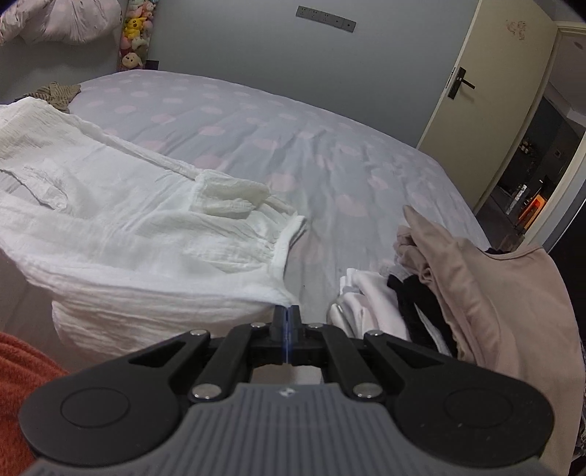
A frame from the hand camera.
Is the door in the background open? Yes, it is open.
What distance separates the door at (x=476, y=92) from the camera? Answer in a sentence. The camera is 133.3 centimetres from the door at (x=476, y=92).
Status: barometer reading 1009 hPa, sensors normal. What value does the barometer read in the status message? 1009 hPa
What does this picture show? A black gripper is in front of a bed with a white garment spread over it, with a pile of clothes to the right and an open door behind.
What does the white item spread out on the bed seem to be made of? It seems to be made of soft fabric.
